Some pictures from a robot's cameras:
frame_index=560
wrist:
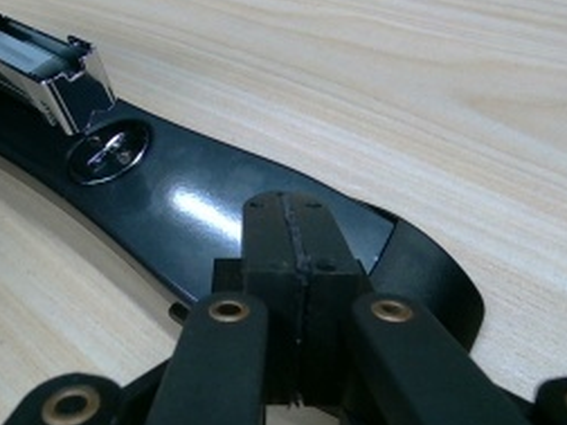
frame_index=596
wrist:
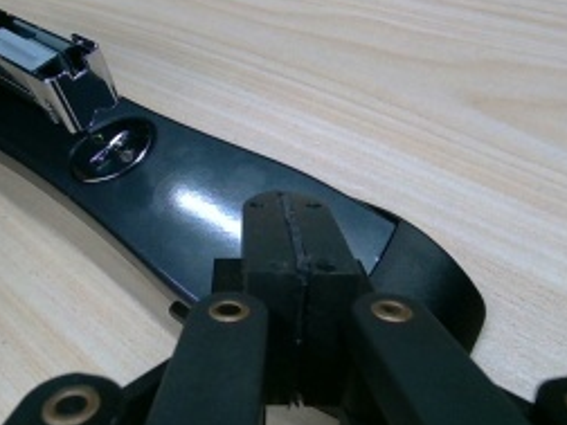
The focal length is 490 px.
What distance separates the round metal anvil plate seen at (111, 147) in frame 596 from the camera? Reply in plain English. Roughly 0.146 m.
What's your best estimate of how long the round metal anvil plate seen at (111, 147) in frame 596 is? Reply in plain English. 0.027 m or so.
